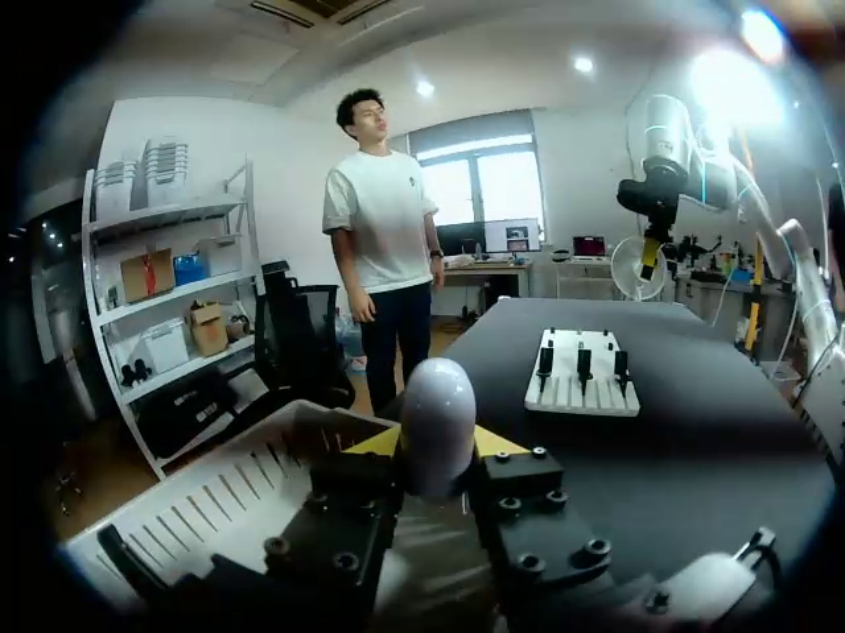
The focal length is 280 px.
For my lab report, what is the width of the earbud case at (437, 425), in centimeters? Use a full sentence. The span of the earbud case at (437, 425) from edge to edge is 2.4 centimeters.
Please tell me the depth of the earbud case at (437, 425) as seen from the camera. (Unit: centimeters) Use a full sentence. Relative to the camera, the earbud case at (437, 425) sits at a depth of 8.1 centimeters.
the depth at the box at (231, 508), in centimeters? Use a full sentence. Relative to the camera, the box at (231, 508) sits at a depth of 15.9 centimeters.
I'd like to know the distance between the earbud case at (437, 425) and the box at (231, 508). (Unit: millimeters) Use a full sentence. Going straight from the earbud case at (437, 425) to the box at (231, 508) covers 247 millimeters.
